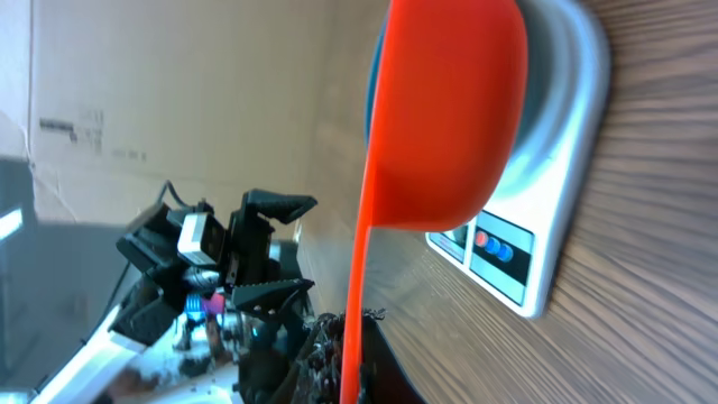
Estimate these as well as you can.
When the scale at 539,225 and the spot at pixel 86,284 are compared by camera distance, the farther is the spot at pixel 86,284.
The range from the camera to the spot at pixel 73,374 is 45.5 cm.
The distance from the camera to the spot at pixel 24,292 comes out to 285.4 cm.
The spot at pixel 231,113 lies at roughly 94.5 cm from the camera.
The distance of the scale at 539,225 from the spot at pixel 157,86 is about 91.5 cm.
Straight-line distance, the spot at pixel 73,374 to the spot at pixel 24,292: 334.0 cm.
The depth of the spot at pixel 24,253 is 275.2 cm.
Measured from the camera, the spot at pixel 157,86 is 86.9 cm away.
